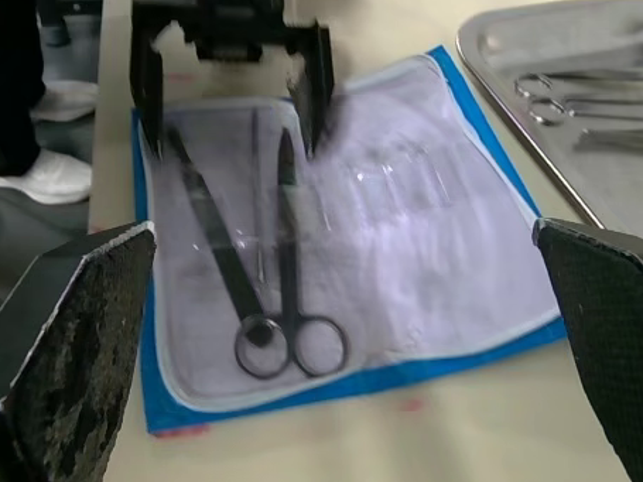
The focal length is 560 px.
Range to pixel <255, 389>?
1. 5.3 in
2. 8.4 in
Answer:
2.
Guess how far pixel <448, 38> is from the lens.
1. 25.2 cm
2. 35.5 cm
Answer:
2.
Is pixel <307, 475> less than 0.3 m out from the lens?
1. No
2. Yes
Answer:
2.
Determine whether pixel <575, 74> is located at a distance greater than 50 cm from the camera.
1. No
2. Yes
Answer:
1.
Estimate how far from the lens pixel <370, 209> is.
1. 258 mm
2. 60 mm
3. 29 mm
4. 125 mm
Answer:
1.
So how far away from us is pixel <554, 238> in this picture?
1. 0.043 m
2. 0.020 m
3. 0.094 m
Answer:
3.
